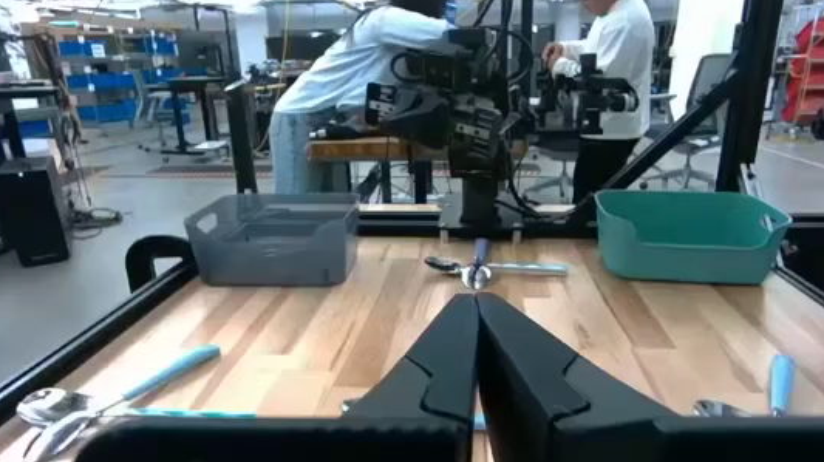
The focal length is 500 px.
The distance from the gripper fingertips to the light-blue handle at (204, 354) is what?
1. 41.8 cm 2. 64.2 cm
1
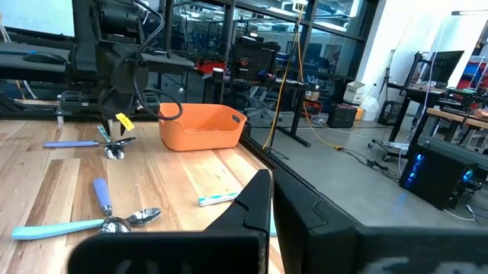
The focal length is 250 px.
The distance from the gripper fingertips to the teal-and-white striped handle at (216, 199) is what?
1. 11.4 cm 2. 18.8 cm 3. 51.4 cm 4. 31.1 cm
4
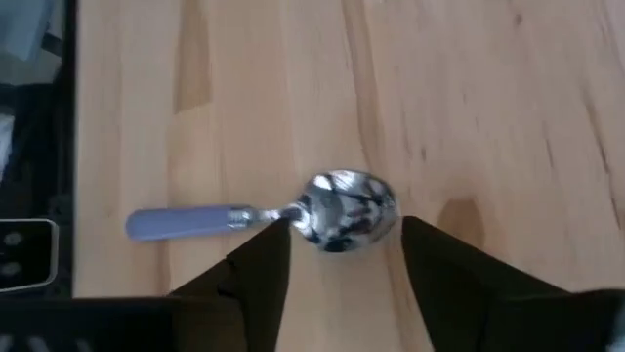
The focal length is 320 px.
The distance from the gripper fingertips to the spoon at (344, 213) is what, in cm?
1.8 cm
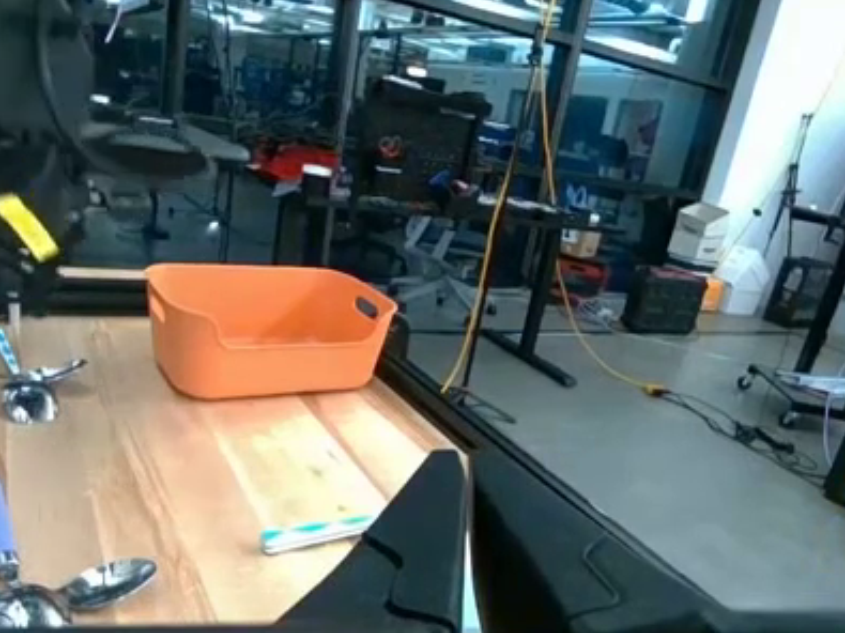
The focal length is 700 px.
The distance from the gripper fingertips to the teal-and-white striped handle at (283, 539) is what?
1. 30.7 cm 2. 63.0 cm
1
